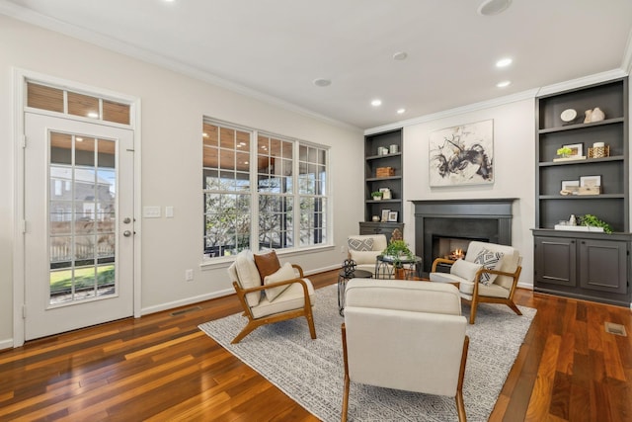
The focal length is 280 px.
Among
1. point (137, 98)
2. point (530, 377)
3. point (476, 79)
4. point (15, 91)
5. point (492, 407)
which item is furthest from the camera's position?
point (476, 79)

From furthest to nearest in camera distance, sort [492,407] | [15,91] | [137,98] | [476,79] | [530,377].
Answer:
[476,79] → [137,98] → [15,91] → [530,377] → [492,407]

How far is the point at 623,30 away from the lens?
9.29ft

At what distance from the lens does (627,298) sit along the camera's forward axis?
353cm

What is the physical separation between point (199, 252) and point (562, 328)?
13.9 ft

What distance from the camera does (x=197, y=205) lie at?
12.4 ft

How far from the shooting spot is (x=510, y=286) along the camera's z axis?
3.18m

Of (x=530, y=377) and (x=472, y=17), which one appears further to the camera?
(x=472, y=17)

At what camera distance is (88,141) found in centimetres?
295

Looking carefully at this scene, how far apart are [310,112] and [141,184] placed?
3.12m

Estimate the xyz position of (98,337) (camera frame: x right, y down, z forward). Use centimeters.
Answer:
(-212, 123, 275)

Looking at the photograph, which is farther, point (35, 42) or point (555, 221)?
point (555, 221)

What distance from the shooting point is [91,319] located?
298 cm

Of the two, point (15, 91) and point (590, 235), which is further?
point (590, 235)

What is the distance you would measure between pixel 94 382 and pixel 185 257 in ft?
5.75

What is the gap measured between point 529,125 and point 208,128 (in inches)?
190

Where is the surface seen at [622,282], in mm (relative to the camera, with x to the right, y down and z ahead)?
(3833, 889, 3535)

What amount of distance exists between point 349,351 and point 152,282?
109 inches

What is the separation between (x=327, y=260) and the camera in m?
5.65

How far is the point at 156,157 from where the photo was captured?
11.1 feet

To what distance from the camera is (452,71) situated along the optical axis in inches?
144

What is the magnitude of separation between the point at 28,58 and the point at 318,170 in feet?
13.5

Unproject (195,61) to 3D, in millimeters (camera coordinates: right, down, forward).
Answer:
(-1481, -1826, 3463)
